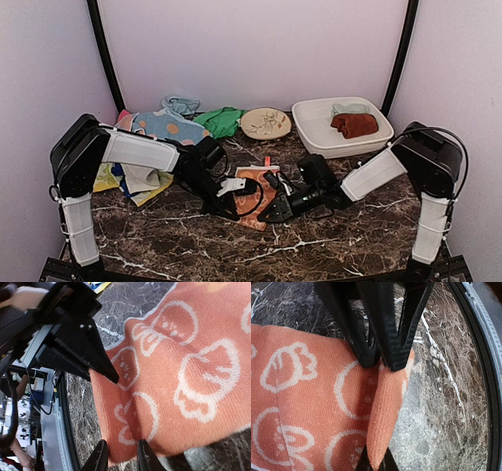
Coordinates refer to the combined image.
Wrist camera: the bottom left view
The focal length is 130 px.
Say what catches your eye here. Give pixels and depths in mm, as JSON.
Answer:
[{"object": "cloth", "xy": [176, 381], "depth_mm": 82}]

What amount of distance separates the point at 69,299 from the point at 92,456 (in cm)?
12.9

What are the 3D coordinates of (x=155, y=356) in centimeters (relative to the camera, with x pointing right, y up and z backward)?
(2.6, 1.6, -10.1)

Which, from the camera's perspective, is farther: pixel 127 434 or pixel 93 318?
pixel 93 318

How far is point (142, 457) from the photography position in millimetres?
71

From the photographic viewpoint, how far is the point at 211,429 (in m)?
0.060

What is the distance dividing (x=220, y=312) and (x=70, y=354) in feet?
0.419

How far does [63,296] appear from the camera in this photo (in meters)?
0.091

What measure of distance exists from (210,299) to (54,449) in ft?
1.648

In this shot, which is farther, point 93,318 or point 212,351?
point 93,318

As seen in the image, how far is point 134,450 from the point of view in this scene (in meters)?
0.097

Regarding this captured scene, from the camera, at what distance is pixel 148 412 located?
0.100m

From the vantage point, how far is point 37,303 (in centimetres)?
9.2

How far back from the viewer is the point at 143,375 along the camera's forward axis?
115 mm

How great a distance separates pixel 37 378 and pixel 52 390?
1.264ft

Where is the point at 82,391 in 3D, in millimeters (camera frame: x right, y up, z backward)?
(-77, -28, -254)

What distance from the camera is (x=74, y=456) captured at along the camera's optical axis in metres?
0.239

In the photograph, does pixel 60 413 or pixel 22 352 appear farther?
pixel 60 413
